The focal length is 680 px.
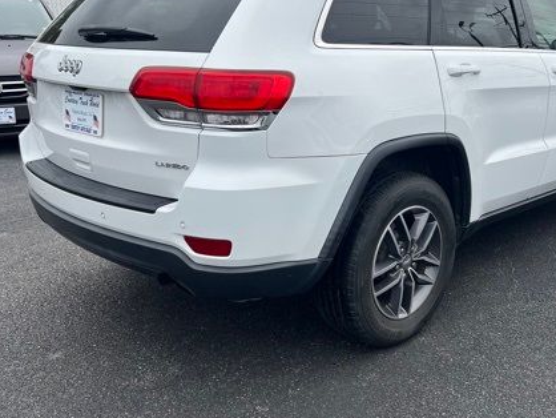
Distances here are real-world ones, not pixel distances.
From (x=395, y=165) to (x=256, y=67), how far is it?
0.92 m

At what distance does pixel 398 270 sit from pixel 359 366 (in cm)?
47

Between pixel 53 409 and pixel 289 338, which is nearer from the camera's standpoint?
pixel 53 409

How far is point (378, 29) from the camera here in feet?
9.47

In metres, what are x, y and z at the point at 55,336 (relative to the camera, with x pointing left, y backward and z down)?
(1.06, -3.38, 0.61)

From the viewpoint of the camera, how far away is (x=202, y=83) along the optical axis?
2.44 metres

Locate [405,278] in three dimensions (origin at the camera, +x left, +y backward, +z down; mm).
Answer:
(-599, -3165, 329)

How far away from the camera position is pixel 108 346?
326 centimetres

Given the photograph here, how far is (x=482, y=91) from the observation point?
330 cm

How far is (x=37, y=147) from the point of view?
11.5 feet

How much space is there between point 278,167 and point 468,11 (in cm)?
155

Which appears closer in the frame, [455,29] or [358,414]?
[358,414]

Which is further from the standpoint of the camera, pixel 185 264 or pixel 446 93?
pixel 446 93

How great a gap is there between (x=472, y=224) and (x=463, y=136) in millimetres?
521

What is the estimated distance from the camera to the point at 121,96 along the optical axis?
2744 millimetres

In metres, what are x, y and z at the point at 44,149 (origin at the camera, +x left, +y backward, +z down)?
(1.14, -3.43, -0.29)

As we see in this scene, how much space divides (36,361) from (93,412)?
1.75ft

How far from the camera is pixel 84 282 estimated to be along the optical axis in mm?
3979

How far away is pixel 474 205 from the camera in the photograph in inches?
135

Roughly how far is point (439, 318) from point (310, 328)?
677 mm

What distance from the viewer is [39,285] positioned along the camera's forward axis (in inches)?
155
